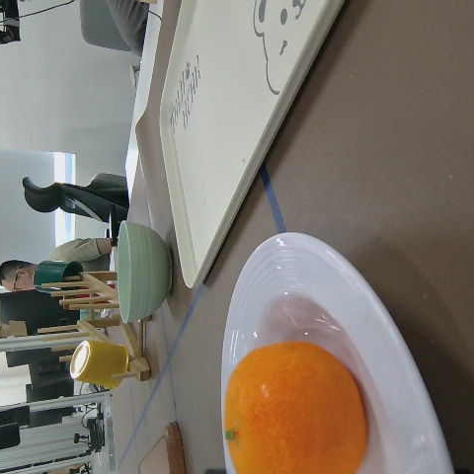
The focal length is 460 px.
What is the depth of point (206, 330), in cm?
46.2
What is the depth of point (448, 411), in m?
0.176
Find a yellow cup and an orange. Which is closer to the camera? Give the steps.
Yellow cup: at (95, 360), depth ≈ 73.2 cm
Orange: at (295, 420), depth ≈ 18.3 cm
Depths: 18.3 < 73.2
Closer: orange
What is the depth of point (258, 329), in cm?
26.7
